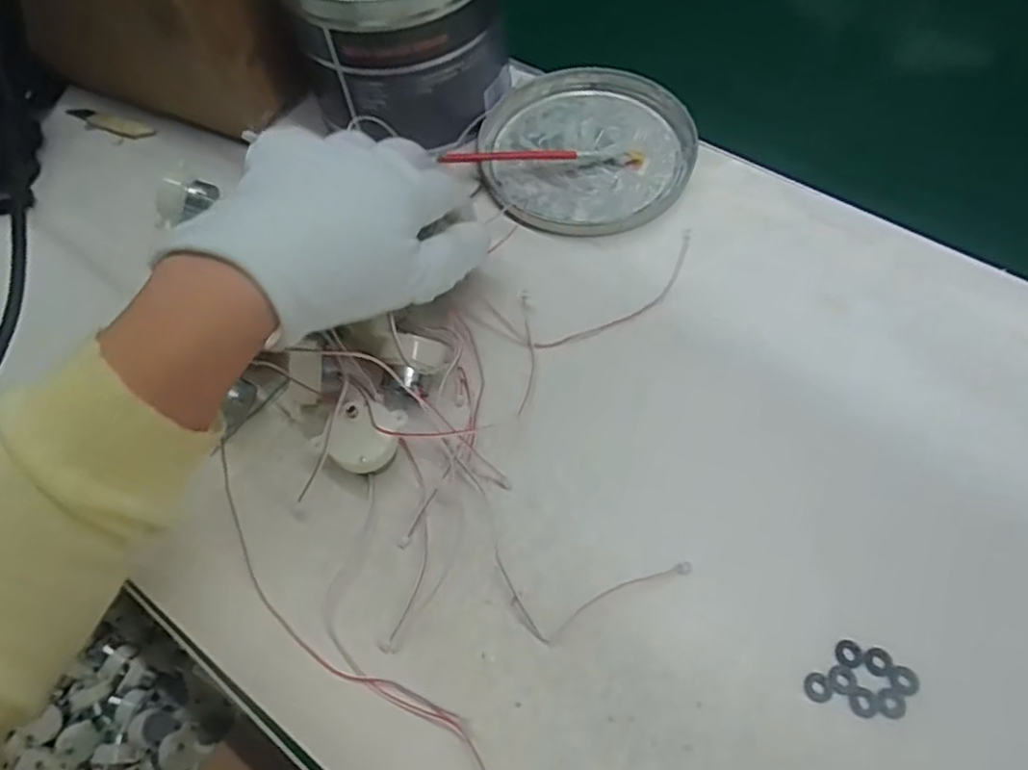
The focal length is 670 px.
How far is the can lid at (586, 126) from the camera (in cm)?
41.9
